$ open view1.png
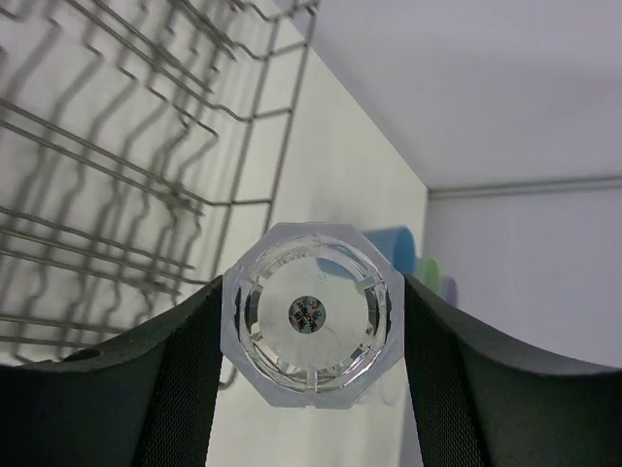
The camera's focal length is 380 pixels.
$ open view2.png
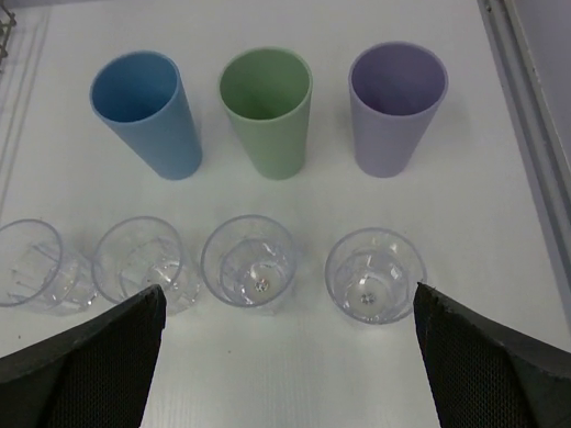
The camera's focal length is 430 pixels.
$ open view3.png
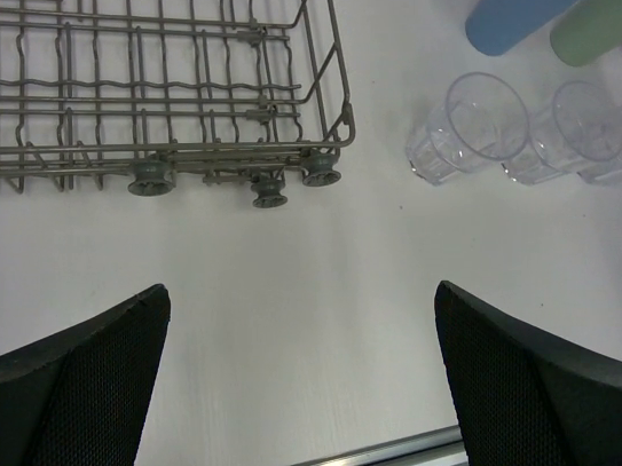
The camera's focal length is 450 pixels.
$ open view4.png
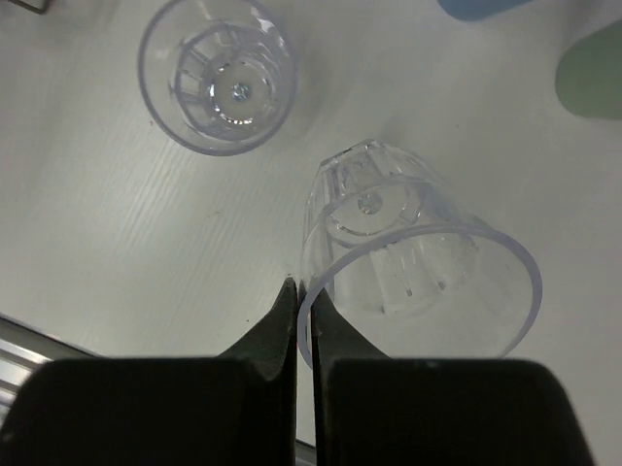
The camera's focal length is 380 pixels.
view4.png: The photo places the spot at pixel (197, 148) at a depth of 29.1 cm.
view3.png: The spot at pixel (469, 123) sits 43.4 cm from the camera.
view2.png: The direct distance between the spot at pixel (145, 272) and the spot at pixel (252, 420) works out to 18.5 cm.
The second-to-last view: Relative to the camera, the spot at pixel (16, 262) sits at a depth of 33.4 cm.
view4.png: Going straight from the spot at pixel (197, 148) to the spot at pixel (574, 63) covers 28.0 cm.
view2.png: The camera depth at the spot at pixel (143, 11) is 63.0 cm.
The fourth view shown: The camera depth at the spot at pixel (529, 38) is 28.1 cm.
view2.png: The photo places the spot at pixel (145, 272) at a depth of 45.1 cm.
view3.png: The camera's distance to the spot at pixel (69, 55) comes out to 37.8 cm.
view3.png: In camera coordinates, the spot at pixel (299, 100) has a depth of 43.2 cm.
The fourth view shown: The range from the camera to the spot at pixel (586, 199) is 31.5 cm.
